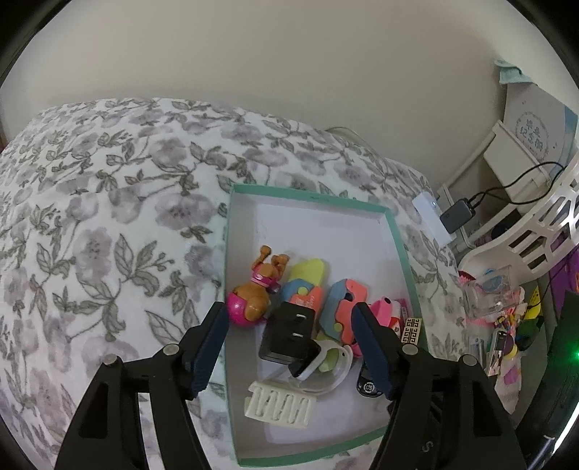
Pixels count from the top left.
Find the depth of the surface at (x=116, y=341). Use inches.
6.1 inches.
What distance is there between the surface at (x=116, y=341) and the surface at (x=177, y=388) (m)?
0.173 metres.
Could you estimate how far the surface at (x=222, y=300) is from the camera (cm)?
21.3 centimetres.
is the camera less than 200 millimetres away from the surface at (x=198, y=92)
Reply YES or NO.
NO.
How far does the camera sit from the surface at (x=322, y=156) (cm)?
37.8 centimetres.
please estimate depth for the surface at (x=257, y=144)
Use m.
0.342 metres.
